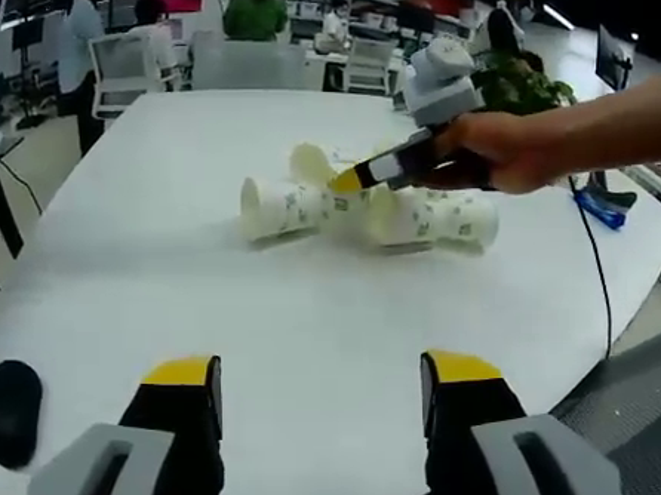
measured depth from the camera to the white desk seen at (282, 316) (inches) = 11
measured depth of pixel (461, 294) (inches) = 14
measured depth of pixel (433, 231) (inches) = 15
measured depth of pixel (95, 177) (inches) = 17
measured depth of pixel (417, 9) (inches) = 124
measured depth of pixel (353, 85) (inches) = 111
